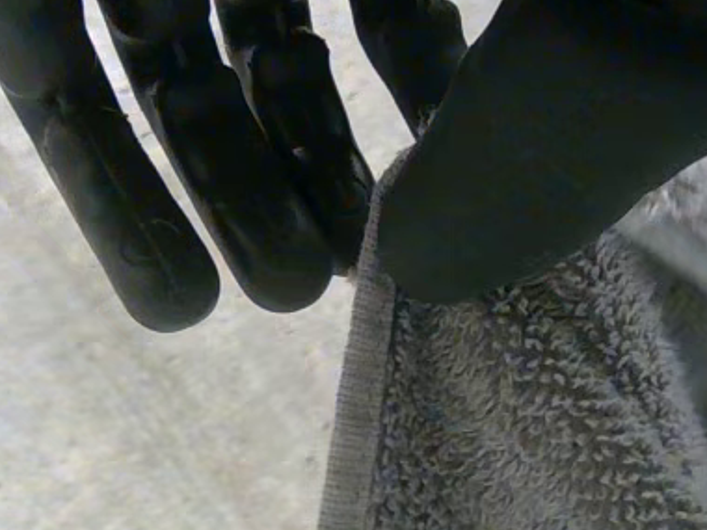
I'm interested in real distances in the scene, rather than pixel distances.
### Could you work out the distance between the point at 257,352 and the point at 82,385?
approx. 0.170m

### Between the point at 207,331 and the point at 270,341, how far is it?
approx. 0.066m

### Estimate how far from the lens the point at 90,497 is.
approx. 0.639m

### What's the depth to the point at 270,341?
approx. 0.748m

